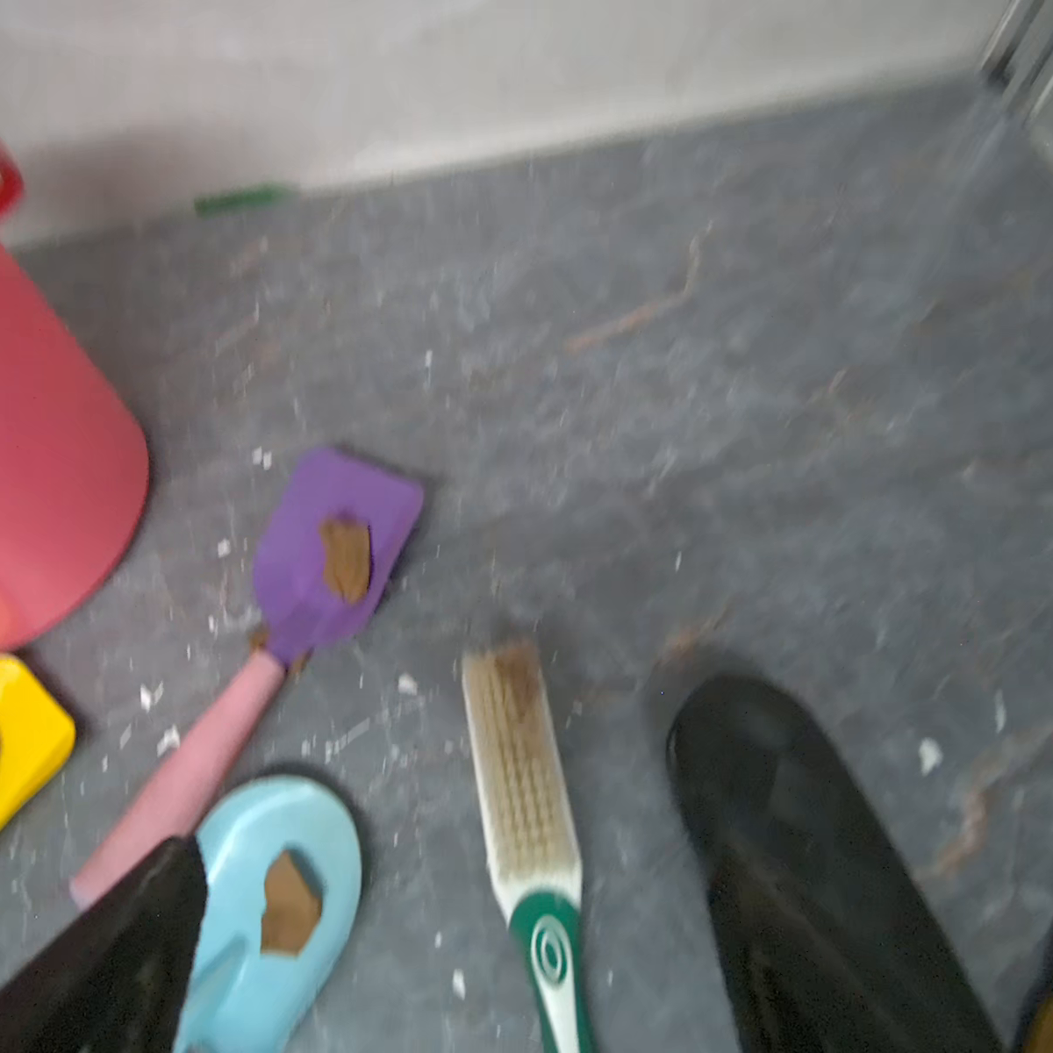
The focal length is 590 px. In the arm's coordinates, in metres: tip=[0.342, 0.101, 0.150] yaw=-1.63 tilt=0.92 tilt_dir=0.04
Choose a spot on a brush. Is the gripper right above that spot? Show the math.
Brush: at (534, 861)
Going straight down, the gripper lands at: (514, 845)
Error right in the image ~ 0.007 m
Error up in the image ~ -0.005 m
Image right, in the arm's axes = (cos(yaw), sin(yaw)) = (cos(-1.63), sin(-1.63)) = (-0.059, -0.998)
Image up, in the arm's axes = (-sin(yaw), cos(yaw)) = (0.998, -0.059)
Move = error right * image right + error up * image up = 0.007 * (-0.059, -0.998) + (-0.005) * (0.998, -0.059) = (-0.005, -0.007) m
Goal = tip + move = (0.342, 0.101) + (-0.005, -0.007) = (0.337, 0.094) m
Distance to move = sqrt((-0.005)**2 + (-0.007)**2) = 0.009 m
Lined up (within 0.02 m)? 0.009 < 0.02, so yes
